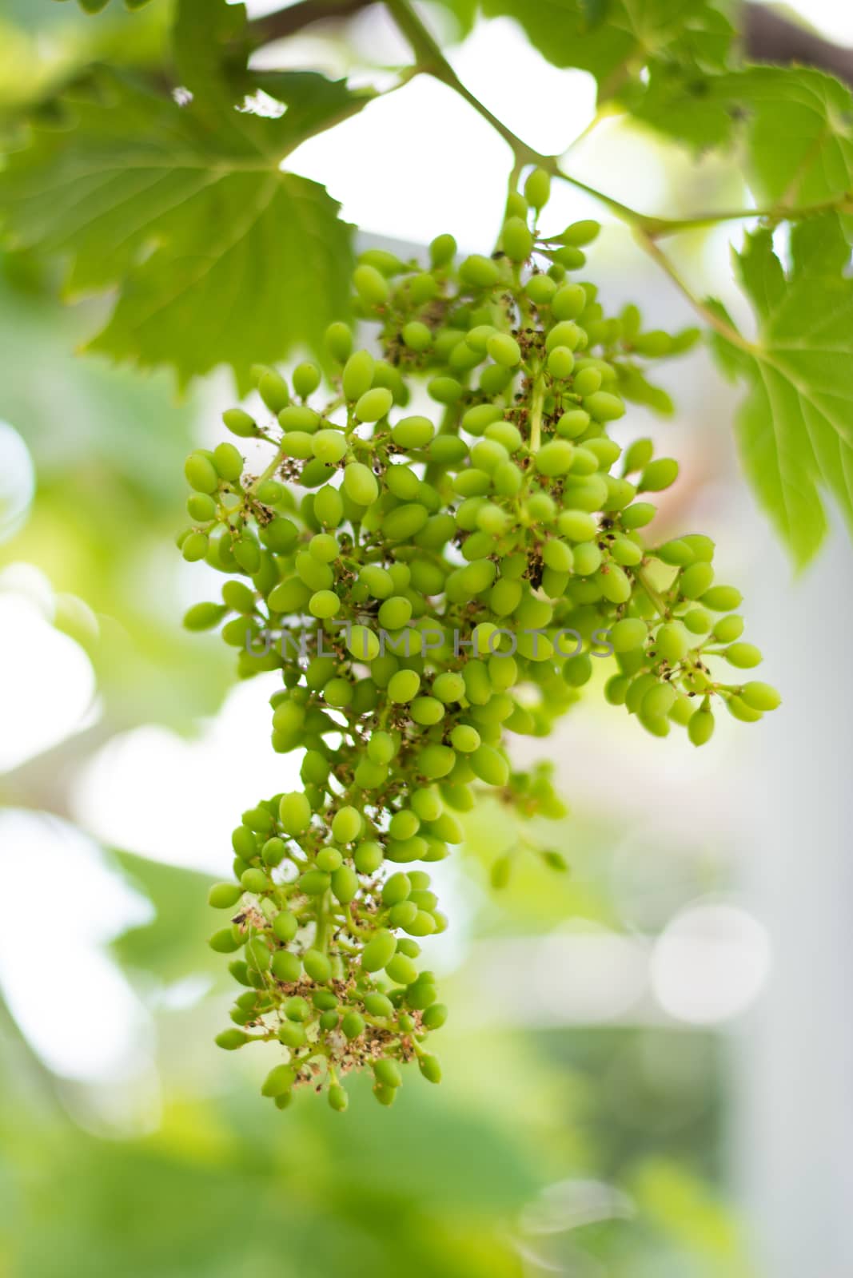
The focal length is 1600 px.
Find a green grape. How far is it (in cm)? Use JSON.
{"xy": [432, 617], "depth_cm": 28.0}
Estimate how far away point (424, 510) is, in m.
0.27
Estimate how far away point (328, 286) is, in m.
0.34
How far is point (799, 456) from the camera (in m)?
0.33
